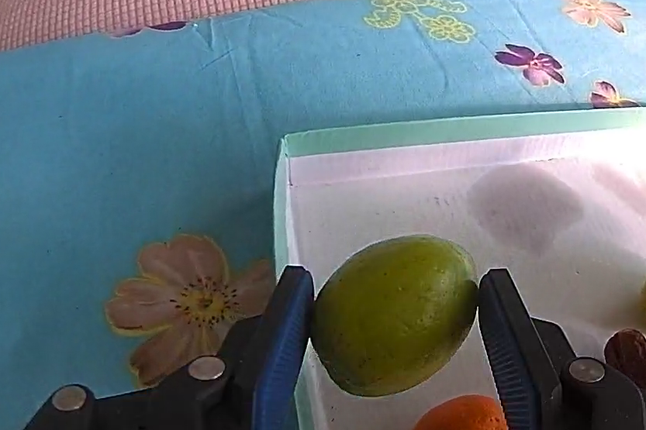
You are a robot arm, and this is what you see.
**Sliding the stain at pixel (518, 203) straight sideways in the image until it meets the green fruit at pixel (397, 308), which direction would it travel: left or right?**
Left.

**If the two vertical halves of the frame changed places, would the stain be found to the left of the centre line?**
Yes.

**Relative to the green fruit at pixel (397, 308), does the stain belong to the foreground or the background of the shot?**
The background.

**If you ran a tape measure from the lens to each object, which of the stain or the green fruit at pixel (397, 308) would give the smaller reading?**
The green fruit.

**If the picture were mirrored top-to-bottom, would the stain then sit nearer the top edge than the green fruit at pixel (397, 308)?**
No.

